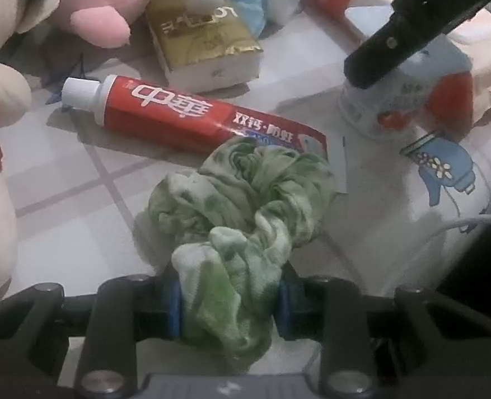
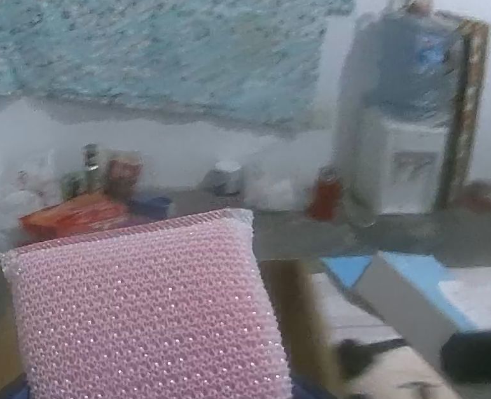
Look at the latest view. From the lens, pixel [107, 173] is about 1.876 metres away.
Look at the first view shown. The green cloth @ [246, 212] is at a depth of 0.147 metres.
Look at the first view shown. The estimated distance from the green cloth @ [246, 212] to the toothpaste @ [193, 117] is 0.077 metres.
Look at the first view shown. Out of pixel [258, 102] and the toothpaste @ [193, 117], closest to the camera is the toothpaste @ [193, 117].
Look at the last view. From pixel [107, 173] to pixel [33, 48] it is 0.598 metres.
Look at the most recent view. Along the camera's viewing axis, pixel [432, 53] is 1.610 metres out.
